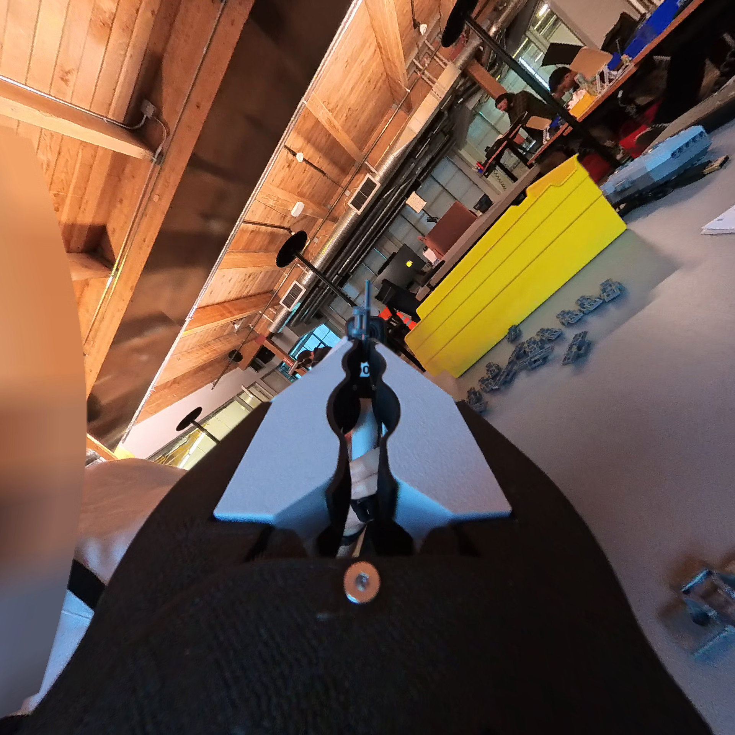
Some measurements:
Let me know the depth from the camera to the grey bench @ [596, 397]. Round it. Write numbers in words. Eight inches
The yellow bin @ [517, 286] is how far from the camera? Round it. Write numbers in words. Fifteen inches
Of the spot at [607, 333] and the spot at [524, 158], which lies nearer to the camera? The spot at [607, 333]
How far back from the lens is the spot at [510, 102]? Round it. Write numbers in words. One hundred sixty-nine inches
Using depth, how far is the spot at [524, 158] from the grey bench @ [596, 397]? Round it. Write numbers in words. Two hundred twenty inches
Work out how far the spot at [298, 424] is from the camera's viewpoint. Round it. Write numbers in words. Three inches
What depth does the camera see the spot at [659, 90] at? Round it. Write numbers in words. Ninety-five inches
